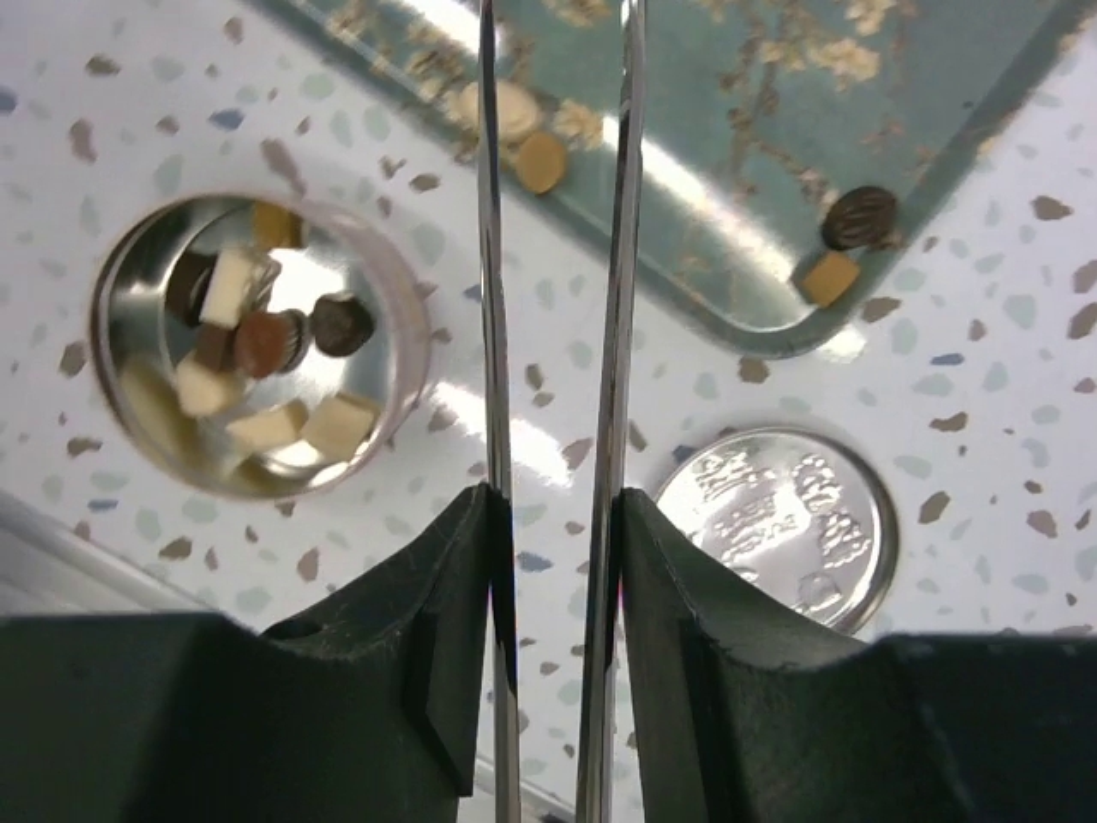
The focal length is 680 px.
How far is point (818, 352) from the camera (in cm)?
34.3
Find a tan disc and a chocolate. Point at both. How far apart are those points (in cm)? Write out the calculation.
Tan disc: pixel (542, 155), depth ≈ 30.3 cm
Chocolate: pixel (345, 326), depth ≈ 31.7 cm
Offset in the image plane ≈ 12.0 cm
Depth offset = 31.7 − 30.3 = 1.4 cm
Total distance = √(offset in the image plane² + depth offset²) = √(12.0² + 1.4²) = 12.1 cm
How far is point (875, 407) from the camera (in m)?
0.349
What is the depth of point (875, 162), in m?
0.317
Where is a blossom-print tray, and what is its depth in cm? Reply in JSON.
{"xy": [785, 103], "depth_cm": 31.0}
